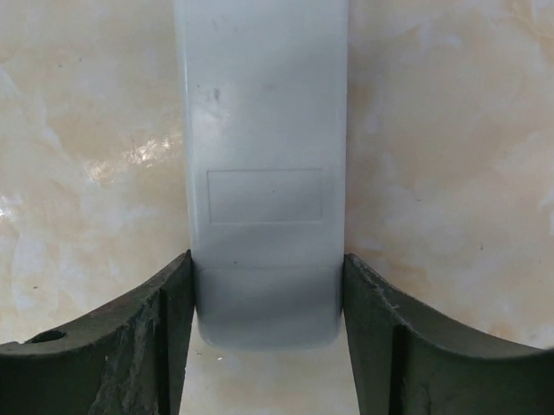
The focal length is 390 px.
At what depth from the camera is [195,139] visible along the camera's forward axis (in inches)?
4.87

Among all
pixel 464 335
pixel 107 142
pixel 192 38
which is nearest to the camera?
pixel 464 335

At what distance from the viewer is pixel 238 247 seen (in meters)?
0.132

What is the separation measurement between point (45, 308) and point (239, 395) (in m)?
0.088

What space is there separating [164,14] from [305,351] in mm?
139

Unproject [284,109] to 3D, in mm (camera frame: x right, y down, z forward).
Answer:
(2, -31, 121)

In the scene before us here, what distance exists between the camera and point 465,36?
0.133 meters

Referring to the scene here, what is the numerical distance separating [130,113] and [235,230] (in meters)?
0.058

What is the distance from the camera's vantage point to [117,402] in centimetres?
7.1

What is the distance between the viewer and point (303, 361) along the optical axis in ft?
0.530

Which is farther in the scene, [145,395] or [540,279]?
[540,279]

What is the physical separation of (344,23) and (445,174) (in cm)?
6.7

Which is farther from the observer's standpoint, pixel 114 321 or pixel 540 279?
pixel 540 279

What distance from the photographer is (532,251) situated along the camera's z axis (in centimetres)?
15.1

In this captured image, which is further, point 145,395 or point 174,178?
point 174,178

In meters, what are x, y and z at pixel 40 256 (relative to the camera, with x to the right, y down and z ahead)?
(-0.094, 0.019, 0.151)

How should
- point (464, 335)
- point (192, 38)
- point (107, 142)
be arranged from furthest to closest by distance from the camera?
1. point (107, 142)
2. point (192, 38)
3. point (464, 335)

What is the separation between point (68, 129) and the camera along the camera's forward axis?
14.1 centimetres

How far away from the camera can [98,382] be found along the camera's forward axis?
6.3 cm

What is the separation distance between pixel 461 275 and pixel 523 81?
76 mm

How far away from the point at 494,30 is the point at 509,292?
3.98 inches

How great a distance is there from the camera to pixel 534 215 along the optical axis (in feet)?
0.484

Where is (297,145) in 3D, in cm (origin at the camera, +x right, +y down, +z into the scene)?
(0.7, -2.0, 12.4)
